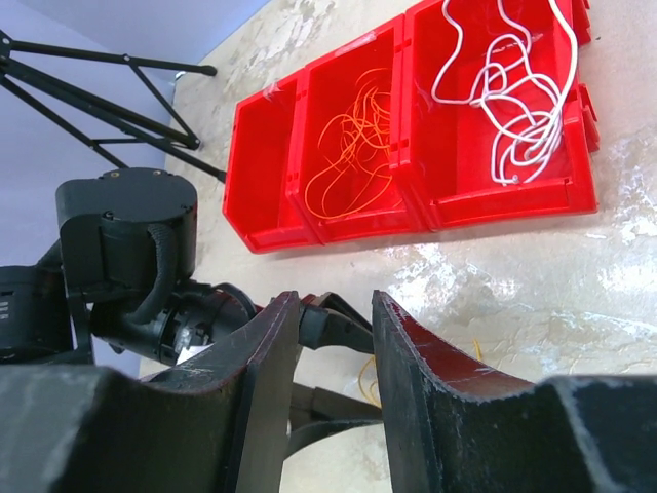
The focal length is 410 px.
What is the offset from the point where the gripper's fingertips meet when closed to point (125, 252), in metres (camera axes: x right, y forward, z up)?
(-0.107, 0.056, 0.018)

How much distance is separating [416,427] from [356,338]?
193 mm

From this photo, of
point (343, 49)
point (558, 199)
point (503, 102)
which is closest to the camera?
point (558, 199)

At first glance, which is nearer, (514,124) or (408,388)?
(408,388)

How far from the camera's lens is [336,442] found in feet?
1.29

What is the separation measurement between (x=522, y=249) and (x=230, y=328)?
0.22 meters

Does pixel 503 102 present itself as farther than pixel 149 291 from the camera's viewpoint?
Yes

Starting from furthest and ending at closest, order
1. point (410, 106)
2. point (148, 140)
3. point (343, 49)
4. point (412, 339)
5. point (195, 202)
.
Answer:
point (148, 140) > point (343, 49) > point (410, 106) > point (195, 202) > point (412, 339)

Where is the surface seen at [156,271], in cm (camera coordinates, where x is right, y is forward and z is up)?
(-9.8, 21.9, -1.0)

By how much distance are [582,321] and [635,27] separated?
21.6 centimetres

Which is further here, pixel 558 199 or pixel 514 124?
pixel 514 124

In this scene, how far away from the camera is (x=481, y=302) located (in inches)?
12.81

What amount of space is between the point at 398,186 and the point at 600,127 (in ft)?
0.49

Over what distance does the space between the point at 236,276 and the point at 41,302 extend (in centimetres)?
33.7

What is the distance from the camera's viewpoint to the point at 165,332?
9.55 inches

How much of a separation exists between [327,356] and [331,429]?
159 mm

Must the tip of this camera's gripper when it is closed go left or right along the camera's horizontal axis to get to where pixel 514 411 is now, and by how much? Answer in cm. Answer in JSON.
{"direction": "right", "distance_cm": 1.9}

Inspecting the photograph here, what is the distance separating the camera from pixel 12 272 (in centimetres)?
23.2

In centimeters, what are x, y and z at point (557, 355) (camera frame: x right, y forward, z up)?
(15.6, 28.2, -7.3)

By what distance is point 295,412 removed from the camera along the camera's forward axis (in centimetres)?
24.5

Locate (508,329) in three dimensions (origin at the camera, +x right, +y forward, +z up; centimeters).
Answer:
(13.1, 30.7, -5.8)

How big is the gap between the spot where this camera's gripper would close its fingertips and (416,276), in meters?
0.23

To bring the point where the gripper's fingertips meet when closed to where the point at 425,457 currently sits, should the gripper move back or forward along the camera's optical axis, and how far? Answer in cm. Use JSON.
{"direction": "back", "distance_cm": 8.6}

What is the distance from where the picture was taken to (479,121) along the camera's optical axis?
352 mm

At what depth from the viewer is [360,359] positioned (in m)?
0.39

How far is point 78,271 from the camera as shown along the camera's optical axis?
0.677 feet

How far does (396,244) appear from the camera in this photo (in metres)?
0.39
